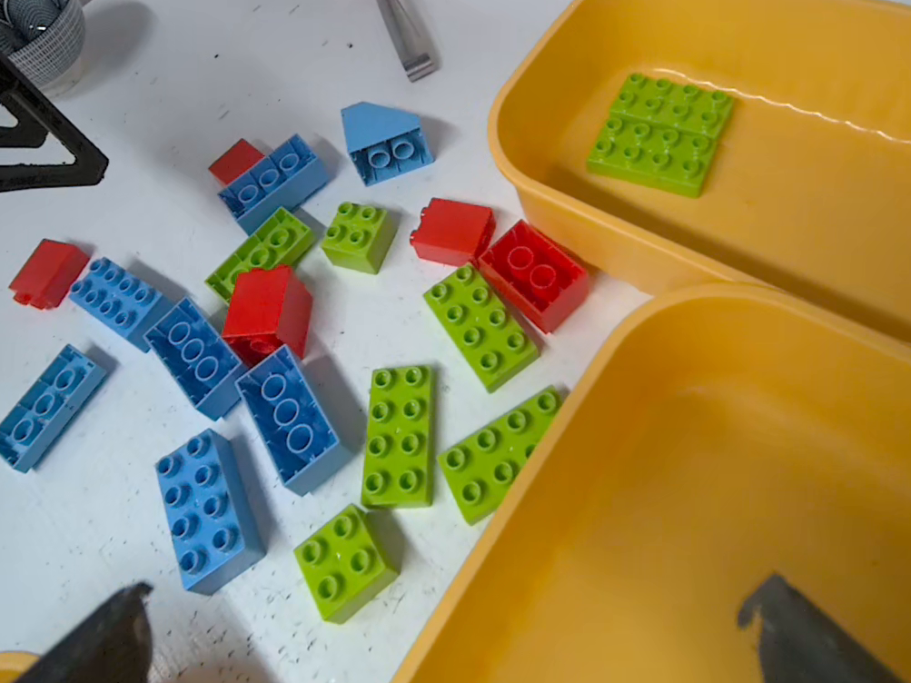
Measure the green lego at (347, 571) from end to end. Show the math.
True size: about 3.4 cm
Endpoints: (316, 532), (370, 599)
Apparent size = sqrt((370 - 316)^2 + (599 - 532)^2) = 86 px
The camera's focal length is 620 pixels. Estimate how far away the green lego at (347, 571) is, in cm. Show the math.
Distance = focal length * true size / apparent size = 620 * 3.4 / 86 = 24.5 cm
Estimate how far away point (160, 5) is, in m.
0.585
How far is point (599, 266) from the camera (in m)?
0.311
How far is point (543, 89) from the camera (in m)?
0.341
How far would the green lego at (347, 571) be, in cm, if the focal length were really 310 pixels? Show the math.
Distance = focal length * true size / apparent size = 310 * 3.4 / 86 = 12.3 cm
